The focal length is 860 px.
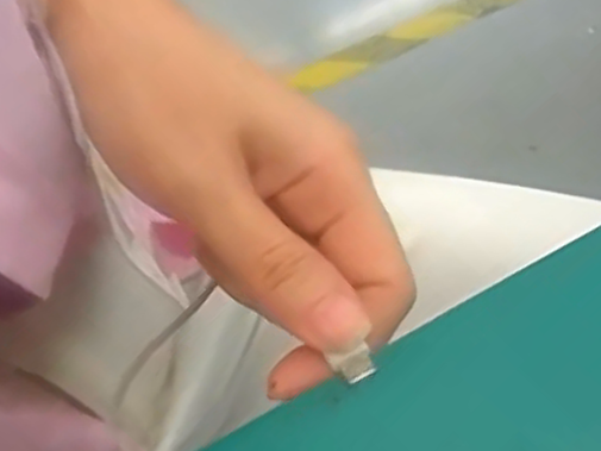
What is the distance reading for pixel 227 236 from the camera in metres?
0.226

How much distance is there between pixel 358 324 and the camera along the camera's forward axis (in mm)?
223

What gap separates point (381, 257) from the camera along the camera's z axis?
0.761ft

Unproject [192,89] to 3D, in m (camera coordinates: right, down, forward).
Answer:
(-0.026, -0.034, 0.229)

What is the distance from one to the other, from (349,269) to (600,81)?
41.96 inches

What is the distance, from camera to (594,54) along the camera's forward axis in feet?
3.971

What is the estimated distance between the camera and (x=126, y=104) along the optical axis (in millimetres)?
231

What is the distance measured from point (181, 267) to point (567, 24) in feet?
3.219

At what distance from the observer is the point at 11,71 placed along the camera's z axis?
21.9cm

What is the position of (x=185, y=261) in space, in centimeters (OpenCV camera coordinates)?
(-4.9, 1.7, 40.0)

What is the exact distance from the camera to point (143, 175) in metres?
0.233

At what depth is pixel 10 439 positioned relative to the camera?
30.0cm

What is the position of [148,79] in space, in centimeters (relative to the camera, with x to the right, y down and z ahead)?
(-3.7, -3.6, 23.1)

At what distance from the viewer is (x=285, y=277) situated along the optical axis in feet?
0.735
